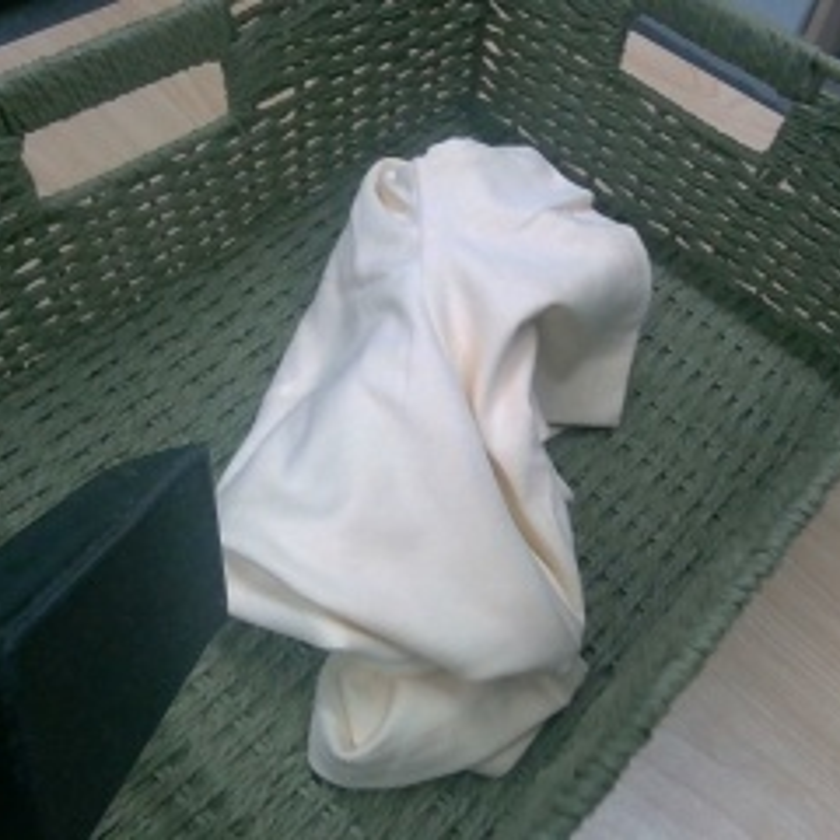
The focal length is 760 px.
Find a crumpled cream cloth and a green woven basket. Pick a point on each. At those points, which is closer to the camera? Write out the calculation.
Crumpled cream cloth: at (442, 460), depth ≈ 23.1 cm
Green woven basket: at (796, 285), depth ≈ 34.3 cm
Depths: 23.1 < 34.3
Answer: crumpled cream cloth
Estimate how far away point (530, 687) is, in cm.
24.3
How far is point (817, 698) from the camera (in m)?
0.272
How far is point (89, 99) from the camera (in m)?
0.247
